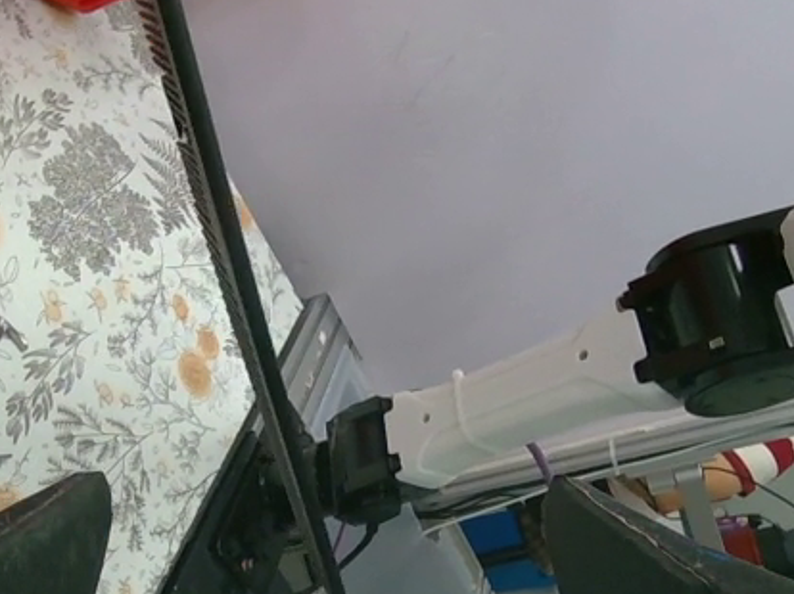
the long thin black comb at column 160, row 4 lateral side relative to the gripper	left
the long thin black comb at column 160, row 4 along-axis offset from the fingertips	1.8 centimeters
